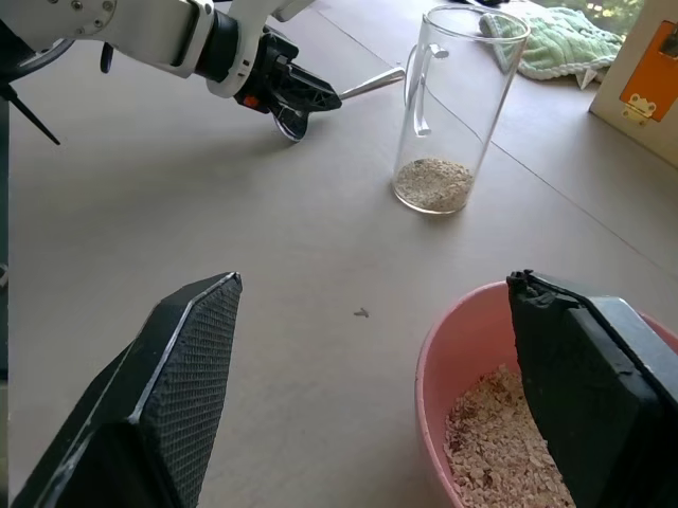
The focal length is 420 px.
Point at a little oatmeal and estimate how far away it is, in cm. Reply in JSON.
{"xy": [433, 183], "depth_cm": 29.1}
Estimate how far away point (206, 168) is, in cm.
33.6
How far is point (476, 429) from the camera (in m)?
0.20
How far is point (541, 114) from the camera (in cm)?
42.4
